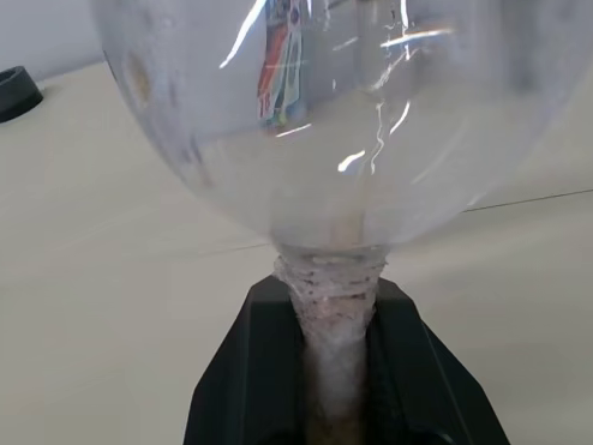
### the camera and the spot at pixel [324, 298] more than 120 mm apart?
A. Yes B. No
B. No

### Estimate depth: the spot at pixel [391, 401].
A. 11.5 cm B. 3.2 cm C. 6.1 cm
C. 6.1 cm

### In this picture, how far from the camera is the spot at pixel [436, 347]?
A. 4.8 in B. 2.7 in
B. 2.7 in

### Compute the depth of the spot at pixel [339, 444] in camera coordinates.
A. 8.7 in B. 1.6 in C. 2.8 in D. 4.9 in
C. 2.8 in

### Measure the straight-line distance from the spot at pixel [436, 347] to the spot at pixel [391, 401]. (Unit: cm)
1.2 cm

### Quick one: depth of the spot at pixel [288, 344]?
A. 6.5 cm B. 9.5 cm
A. 6.5 cm

